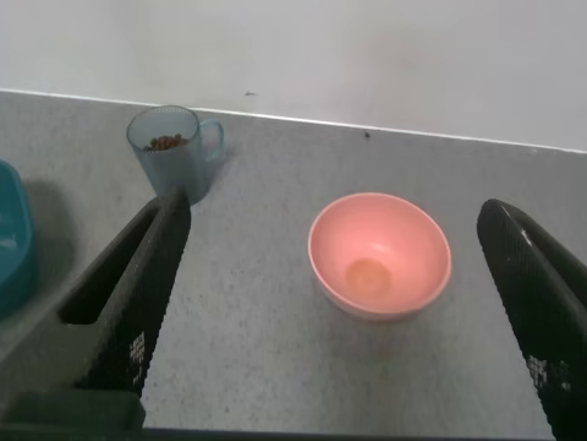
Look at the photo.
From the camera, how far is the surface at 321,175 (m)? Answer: The surface at 321,175 sits about 0.574 meters away.
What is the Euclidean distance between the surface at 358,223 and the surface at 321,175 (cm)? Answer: Roughly 13.0 centimeters.
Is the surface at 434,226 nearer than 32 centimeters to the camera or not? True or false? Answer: False.
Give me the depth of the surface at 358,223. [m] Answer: Roughly 0.470 meters from the viewpoint.
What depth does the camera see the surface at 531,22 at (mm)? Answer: Close to 483 millimeters.
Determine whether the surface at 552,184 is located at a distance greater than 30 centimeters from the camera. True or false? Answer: True.
